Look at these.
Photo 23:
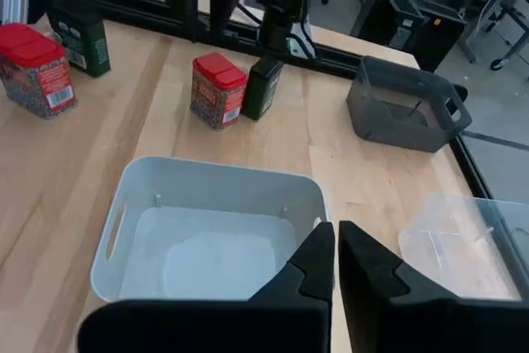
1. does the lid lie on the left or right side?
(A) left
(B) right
A
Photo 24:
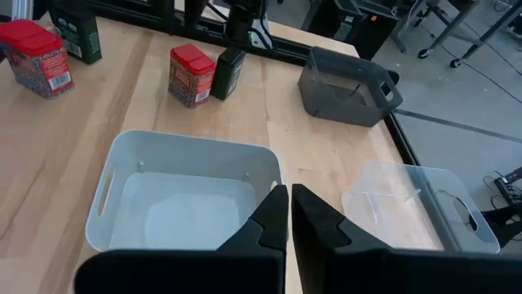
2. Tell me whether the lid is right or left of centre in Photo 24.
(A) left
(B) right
A
